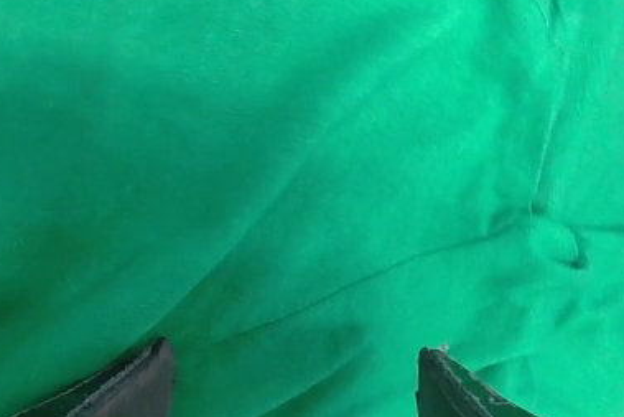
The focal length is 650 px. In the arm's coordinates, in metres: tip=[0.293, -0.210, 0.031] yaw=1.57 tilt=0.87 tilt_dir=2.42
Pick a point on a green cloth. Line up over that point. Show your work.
Green cloth: pixel (308, 131)
Going straight down, the gripper lands at: (239, 332)
Error right in the image ≈ 0.019 m
Error up in the image ≈ 0.051 m
Image right, in the arm's axes = (cos(yaw), sin(yaw)) = (cos(1.57), sin(1.57)) = (0.001, 1.000)
Image up, in the arm's axes = (-sin(yaw), cos(yaw)) = (-1.000, 0.001)
Move = error right × image right + error up × image up = 0.019 × (0.001, 1.000) + 0.051 × (-1.000, 0.001) = (-0.051, 0.019) m
Goal = tip + move = (0.293, -0.210) + (-0.051, 0.019) = (0.242, -0.191) m
Length of the move = √((-0.051)² + 0.019²) = 0.054 m
Already lined up (within 0.02 m)? 0.054 ≥ 0.02, so no
